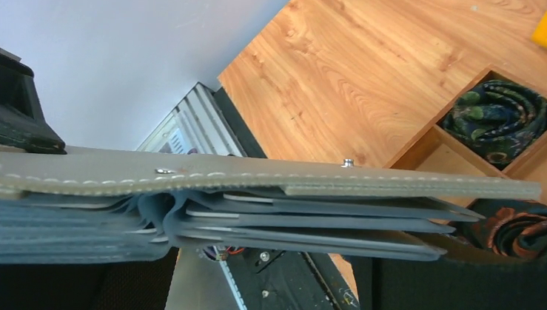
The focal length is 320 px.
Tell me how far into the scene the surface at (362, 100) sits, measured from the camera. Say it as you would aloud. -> Forty-six centimetres
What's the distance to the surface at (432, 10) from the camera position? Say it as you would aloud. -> Forty-four centimetres
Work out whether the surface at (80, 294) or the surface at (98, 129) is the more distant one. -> The surface at (98, 129)
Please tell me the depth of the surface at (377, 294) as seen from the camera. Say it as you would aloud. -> Ten centimetres
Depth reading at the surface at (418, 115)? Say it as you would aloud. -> Forty-one centimetres
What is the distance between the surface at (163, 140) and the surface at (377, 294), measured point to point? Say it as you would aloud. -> Sixty-five centimetres
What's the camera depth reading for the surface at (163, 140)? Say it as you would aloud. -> Sixty-nine centimetres
